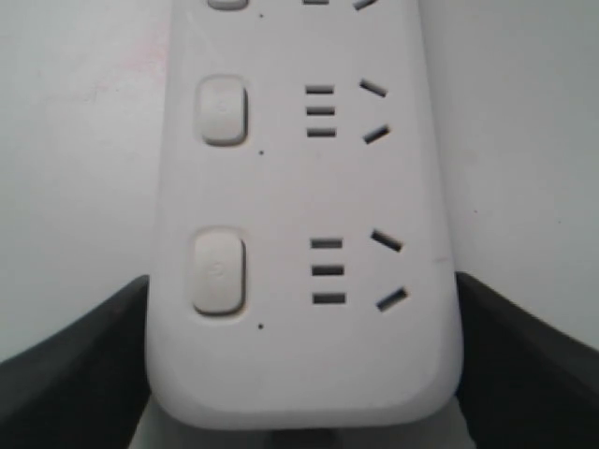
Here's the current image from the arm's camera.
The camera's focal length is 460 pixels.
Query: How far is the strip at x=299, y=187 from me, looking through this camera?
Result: 10.7 centimeters
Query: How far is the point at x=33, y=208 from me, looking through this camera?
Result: 13.3 centimeters
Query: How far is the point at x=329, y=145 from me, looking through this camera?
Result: 11.1 centimeters
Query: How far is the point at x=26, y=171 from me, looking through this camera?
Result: 13.7 centimeters
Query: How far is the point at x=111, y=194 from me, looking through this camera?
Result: 13.6 centimeters
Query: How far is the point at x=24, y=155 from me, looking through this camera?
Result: 13.8 centimeters
